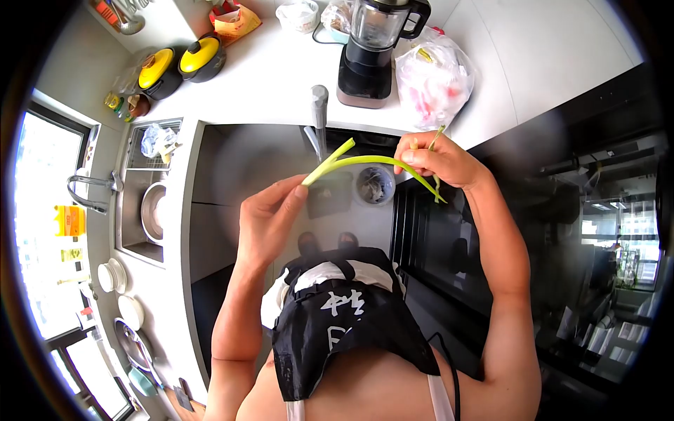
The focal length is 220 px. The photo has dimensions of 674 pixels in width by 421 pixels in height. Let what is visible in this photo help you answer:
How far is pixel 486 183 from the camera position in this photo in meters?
0.26

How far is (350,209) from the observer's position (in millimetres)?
1352

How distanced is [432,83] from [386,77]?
7.17 inches

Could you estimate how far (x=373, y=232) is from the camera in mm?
1441

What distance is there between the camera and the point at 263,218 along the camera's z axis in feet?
0.78

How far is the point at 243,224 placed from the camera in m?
0.24

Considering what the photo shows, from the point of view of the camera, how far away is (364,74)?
2.140ft

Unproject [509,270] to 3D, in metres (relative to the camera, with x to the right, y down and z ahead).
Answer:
(0.265, 0.111, 0.259)

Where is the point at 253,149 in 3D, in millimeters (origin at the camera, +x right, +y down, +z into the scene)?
(-466, -268, 1019)

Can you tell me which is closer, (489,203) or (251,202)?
(251,202)

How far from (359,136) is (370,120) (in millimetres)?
439

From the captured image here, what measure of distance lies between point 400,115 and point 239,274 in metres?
0.70

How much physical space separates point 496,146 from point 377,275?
484 millimetres

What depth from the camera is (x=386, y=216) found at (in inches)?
57.70

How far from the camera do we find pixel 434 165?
241 millimetres

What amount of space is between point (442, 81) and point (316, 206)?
1013 mm

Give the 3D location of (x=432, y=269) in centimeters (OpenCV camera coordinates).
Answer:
(64.7, 49.8, 144.0)

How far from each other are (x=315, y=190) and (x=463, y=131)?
3.119 feet

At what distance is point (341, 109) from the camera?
29.65 inches
